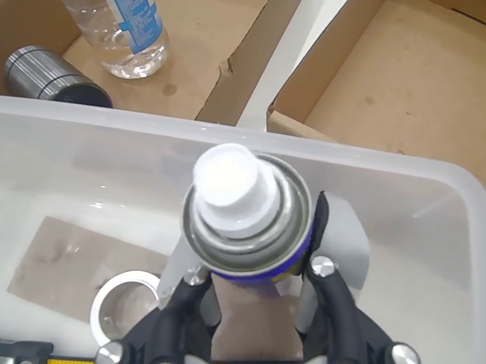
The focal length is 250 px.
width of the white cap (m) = 0.022
